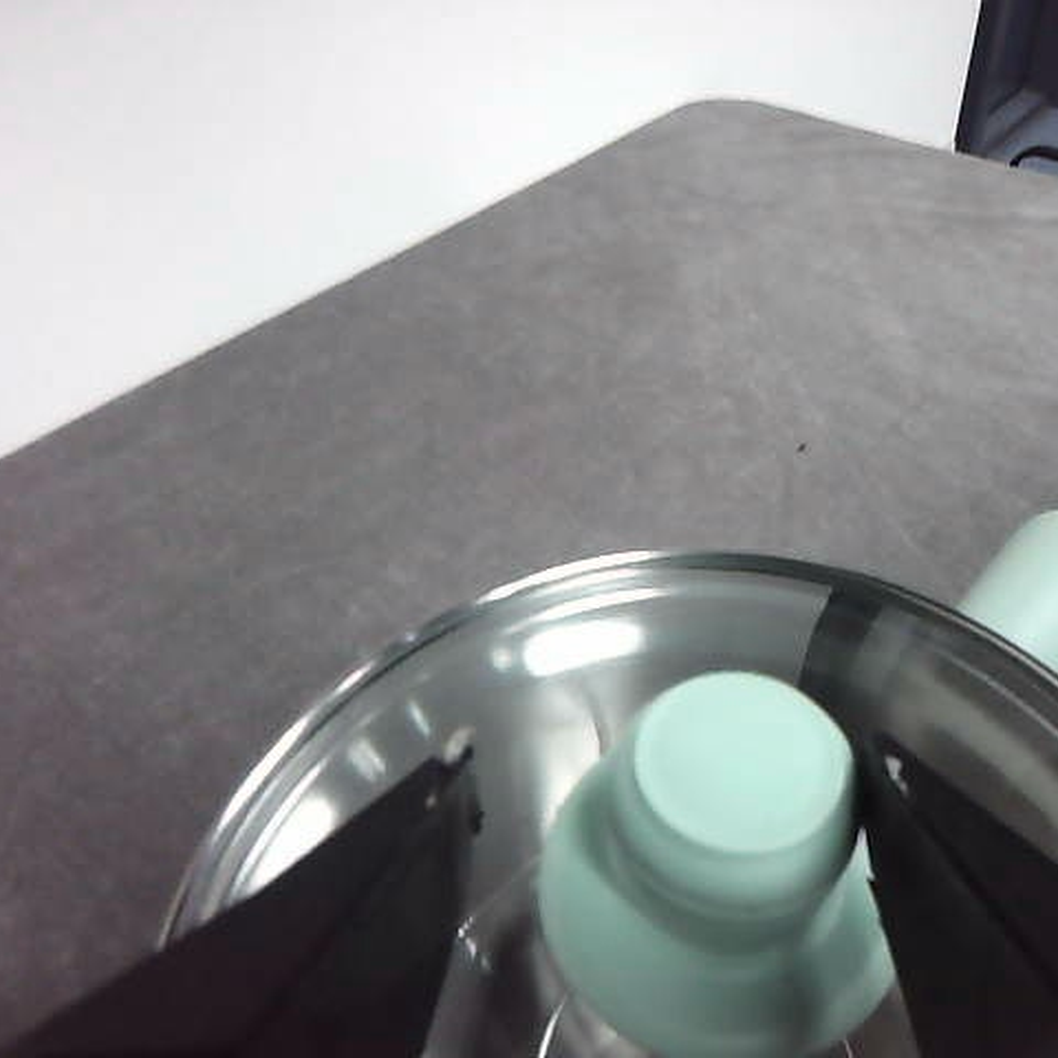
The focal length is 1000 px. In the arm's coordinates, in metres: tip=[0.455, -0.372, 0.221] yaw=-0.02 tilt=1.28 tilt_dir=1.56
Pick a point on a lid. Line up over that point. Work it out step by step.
Lid: at (547, 666)
Where the gripper would land: (677, 770)
Offset right in the image ≈ -0.027 m
Offset up in the image ≈ 0.059 m
Image right, in the arm's axes = (cos(yaw), sin(yaw)) = (cos(-0.02), sin(-0.02)) = (1.000, -0.020)
Image up, in the arm's axes = (-sin(yaw), cos(yaw)) = (0.020, 1.000)
Move = offset right × image right + offset up × image up = -0.027 × (1.000, -0.020) + 0.059 × (0.020, 1.000) = (-0.026, 0.060) m
Target = tip + move = (0.455, -0.372) + (-0.026, 0.060) = (0.429, -0.312) m
Length of the move = √((-0.026)² + 0.060²) = 0.065 m
Lined up before the move (within 0.02 m)? 0.065 ≥ 0.02, so no
